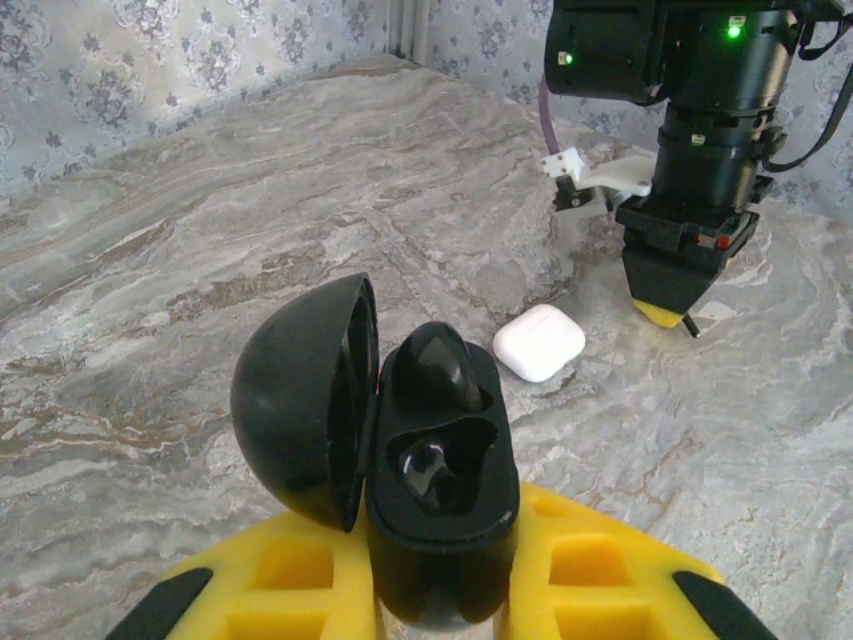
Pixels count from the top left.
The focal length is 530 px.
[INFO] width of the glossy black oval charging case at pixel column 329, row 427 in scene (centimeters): 4.5
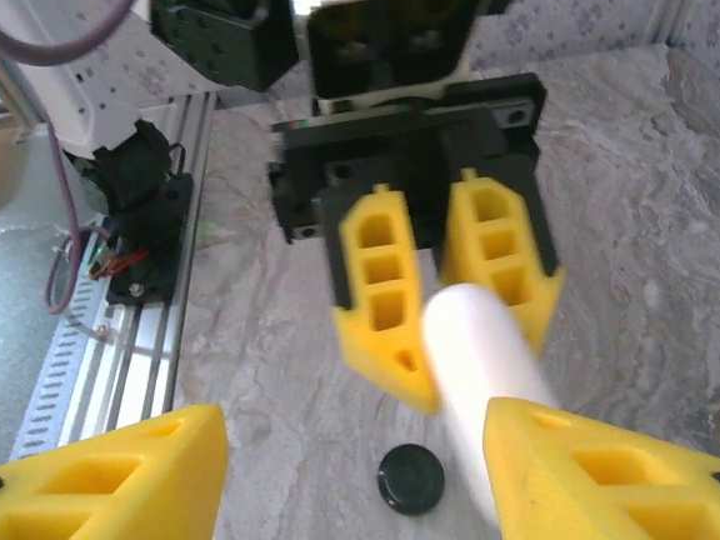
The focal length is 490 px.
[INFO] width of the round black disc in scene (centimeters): 4.8
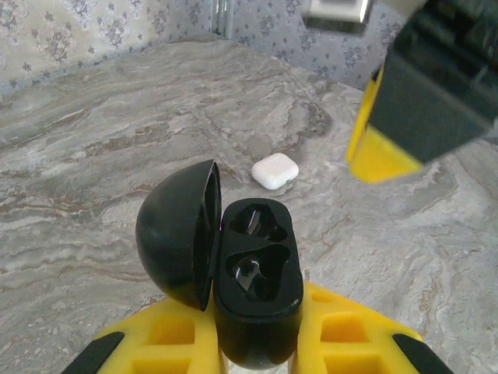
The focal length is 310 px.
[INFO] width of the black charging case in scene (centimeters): 4.5
